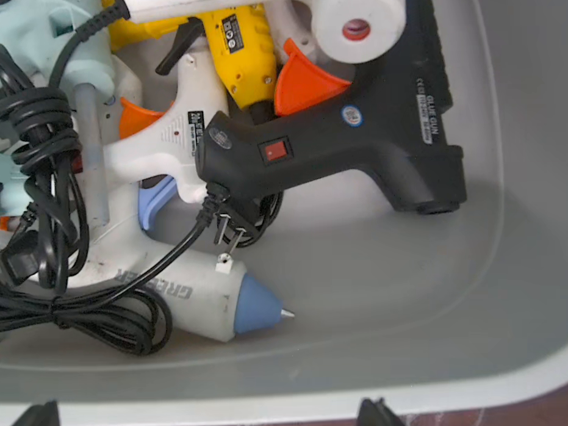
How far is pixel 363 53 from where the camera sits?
0.664 ft

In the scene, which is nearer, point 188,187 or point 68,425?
point 68,425

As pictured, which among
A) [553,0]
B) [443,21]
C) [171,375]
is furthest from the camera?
[443,21]

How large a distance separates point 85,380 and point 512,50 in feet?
0.882

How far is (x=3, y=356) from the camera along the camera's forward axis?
0.223 m

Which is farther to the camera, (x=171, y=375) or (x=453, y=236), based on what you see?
(x=453, y=236)

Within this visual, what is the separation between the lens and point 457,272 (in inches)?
9.67

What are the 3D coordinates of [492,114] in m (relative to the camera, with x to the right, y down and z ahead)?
(0.112, -0.053, 0.256)

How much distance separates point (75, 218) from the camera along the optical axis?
18.5 cm

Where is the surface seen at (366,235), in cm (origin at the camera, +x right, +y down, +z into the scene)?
(4.5, 1.1, 25.6)

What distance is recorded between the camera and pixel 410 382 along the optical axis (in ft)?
0.544

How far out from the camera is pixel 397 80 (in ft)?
0.754

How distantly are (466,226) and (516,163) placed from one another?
0.126 feet

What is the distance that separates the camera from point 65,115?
0.188 metres

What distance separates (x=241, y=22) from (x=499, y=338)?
18.9 centimetres

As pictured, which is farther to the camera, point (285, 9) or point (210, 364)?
point (285, 9)

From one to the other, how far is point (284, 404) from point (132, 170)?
0.448ft

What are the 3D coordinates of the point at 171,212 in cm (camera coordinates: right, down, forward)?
(-7.4, -0.1, 25.5)

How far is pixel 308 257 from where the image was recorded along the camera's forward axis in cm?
25.3

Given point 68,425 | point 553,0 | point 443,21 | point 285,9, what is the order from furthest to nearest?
point 443,21 > point 285,9 > point 553,0 > point 68,425

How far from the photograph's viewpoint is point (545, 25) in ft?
0.712

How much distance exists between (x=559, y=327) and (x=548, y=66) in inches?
4.47

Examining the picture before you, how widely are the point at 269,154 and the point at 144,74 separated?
130mm
